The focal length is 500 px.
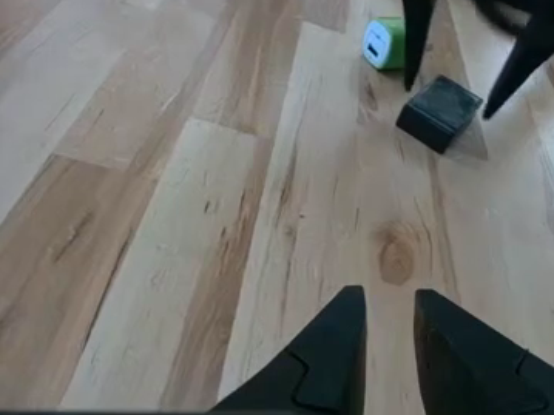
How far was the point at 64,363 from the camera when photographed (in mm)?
163

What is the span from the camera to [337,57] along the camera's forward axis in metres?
0.34

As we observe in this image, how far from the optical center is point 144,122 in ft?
0.81

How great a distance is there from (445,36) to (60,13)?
29.1 centimetres

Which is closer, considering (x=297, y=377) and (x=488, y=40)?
(x=297, y=377)

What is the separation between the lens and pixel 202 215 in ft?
0.71

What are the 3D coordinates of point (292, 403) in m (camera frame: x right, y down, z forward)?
(0.002, 0.024, 0.060)

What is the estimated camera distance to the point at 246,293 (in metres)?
0.20

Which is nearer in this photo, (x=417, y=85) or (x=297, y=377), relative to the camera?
(x=297, y=377)

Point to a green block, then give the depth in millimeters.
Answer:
(383,42), 331 millimeters

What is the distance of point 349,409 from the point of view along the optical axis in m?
0.07

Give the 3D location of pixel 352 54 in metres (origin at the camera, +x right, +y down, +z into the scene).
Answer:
(0.054, -0.107, 0.350)

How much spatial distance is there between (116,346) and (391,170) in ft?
0.55

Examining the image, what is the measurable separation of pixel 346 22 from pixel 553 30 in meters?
0.17

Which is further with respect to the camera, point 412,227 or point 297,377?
point 412,227

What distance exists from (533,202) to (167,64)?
0.739ft

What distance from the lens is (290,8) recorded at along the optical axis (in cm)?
37.3

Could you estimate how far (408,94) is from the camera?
13.05 inches
